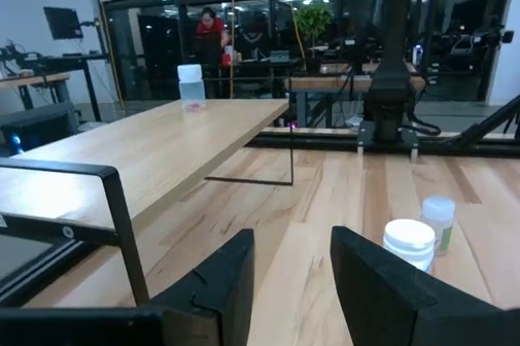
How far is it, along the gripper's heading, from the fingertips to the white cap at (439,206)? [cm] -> It's 24.7 cm.
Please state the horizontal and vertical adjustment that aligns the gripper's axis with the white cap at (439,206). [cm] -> You'd move 19.0 cm to the right and 9.5 cm down.
